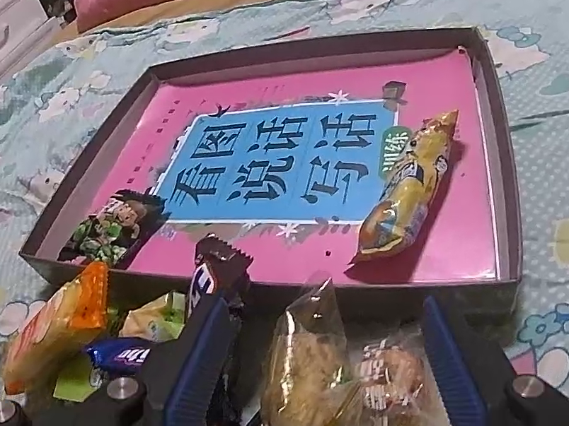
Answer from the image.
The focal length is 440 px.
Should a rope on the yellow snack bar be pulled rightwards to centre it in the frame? no
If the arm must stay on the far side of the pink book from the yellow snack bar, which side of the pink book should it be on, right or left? left
